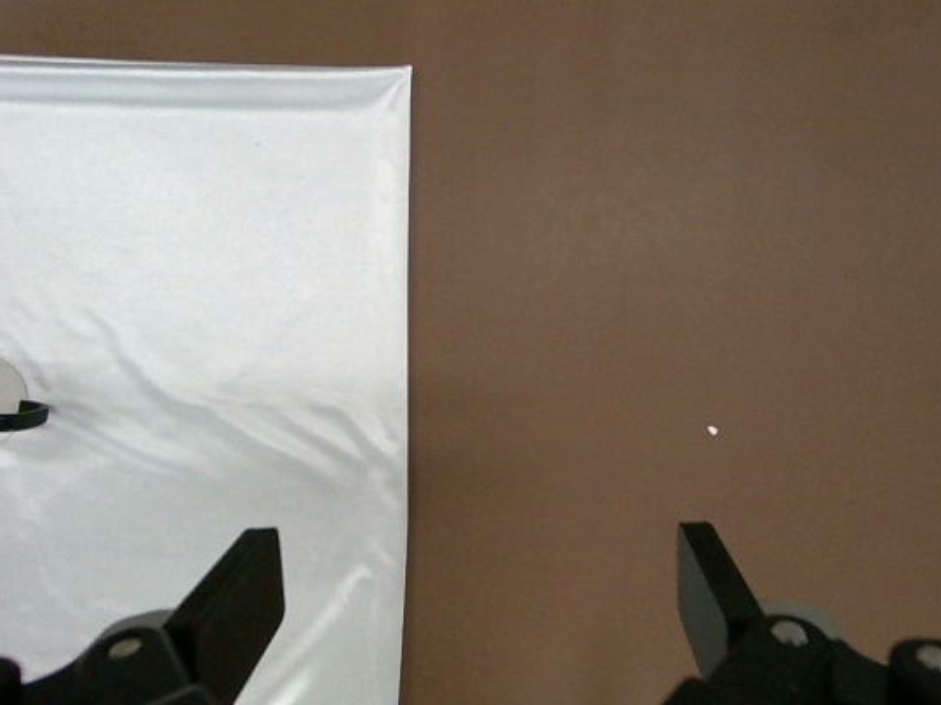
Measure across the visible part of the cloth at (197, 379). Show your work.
Actual size: about 36.9 cm
Edge pixels: (25, 379), (406, 380)
Size in the image = sqrt((406 - 25)^2 + (380 - 379)^2) = 381 px
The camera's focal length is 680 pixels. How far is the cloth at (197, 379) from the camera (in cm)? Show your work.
Depth = focal length * actual size / size in the image = 680 * 36.9 / 381 = 65.9 cm
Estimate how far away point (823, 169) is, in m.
0.67
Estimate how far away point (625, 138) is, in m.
0.67
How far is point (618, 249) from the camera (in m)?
0.67
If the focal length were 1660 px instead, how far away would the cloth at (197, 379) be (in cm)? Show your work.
Depth = focal length * actual size / size in the image = 1660 * 36.9 / 381 = 160.8 cm
